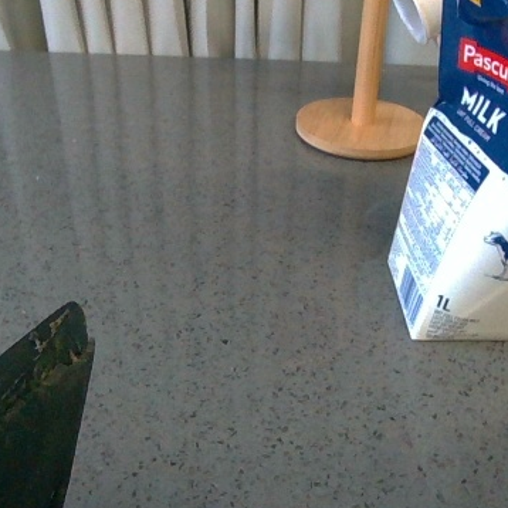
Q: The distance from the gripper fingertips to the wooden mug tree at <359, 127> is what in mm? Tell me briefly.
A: The gap is 431 mm.
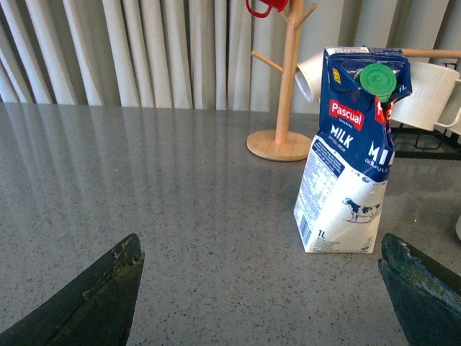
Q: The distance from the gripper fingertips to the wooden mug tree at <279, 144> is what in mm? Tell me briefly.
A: The gap is 432 mm.
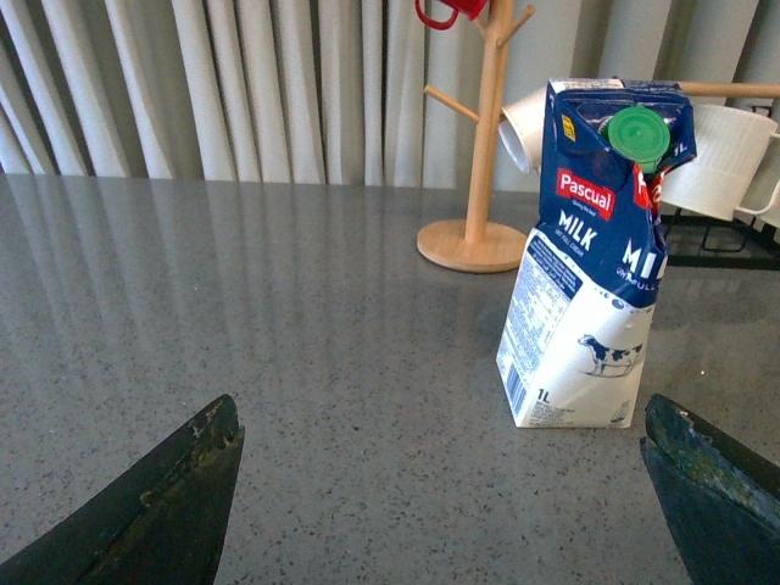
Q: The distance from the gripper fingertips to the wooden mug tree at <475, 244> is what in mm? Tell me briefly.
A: The gap is 432 mm.
